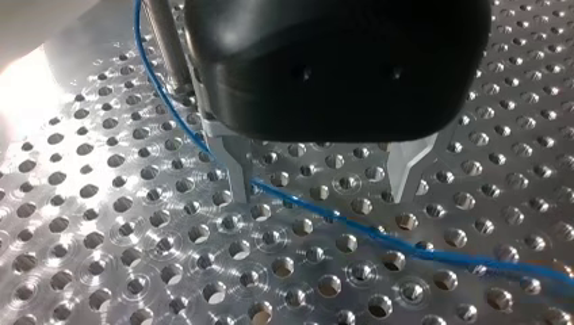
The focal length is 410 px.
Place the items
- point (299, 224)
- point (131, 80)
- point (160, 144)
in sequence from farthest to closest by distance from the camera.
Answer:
point (131, 80)
point (160, 144)
point (299, 224)

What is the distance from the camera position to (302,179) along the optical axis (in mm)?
193

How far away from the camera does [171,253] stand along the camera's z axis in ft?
0.567

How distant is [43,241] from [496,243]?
19.1 cm

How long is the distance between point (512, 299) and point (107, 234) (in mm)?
166

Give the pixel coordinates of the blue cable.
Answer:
(352, 225)

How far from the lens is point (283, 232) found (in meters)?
0.177

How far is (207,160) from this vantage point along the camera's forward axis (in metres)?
0.204

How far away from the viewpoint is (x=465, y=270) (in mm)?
162

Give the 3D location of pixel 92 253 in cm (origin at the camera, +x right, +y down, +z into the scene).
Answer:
(-8.4, 3.3, 17.5)

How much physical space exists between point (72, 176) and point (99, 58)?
9.4cm

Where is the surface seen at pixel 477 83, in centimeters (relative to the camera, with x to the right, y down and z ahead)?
(10.3, -5.1, 22.8)

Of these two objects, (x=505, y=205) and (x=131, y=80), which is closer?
(x=505, y=205)

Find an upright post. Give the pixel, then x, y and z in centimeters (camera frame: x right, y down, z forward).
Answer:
[163,46], at (-6.6, -6.6, 21.3)

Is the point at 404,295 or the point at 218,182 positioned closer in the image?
the point at 404,295

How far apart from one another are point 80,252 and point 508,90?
0.744 feet

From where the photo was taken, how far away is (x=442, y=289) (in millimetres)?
158

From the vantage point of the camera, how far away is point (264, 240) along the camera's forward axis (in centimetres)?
17.5

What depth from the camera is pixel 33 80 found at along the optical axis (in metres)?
0.249
